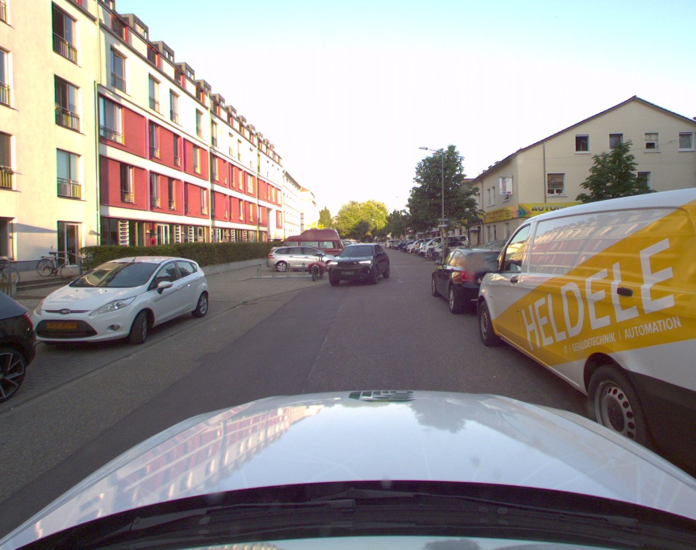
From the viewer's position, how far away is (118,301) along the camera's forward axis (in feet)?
22.7

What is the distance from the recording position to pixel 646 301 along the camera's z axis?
2.26m

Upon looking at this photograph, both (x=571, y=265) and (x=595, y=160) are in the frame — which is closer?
(x=571, y=265)

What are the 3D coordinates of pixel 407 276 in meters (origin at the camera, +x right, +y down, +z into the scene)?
(2.75, 0.03, 17.71)

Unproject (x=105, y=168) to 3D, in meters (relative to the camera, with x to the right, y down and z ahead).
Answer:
(-13.98, -6.15, 23.48)

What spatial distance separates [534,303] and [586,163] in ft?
98.9

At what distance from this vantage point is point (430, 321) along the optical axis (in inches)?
302

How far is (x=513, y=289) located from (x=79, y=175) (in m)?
24.0

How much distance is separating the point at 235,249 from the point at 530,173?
21.7 m

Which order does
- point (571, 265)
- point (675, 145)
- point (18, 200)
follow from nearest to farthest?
point (571, 265) → point (18, 200) → point (675, 145)

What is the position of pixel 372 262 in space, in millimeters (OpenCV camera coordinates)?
(960, -481, 14665)

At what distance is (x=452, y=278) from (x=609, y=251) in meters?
5.22

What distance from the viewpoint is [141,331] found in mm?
7184

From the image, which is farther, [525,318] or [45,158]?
[45,158]

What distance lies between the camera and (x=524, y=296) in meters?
4.17

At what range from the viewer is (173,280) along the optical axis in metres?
8.81

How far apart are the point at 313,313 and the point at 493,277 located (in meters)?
4.79

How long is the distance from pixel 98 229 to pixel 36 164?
4.80 metres

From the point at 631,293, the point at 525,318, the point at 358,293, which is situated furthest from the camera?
the point at 358,293

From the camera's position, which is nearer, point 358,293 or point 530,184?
point 358,293

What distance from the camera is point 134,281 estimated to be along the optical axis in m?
8.85

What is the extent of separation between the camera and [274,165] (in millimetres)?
59568

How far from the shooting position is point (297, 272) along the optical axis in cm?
2171
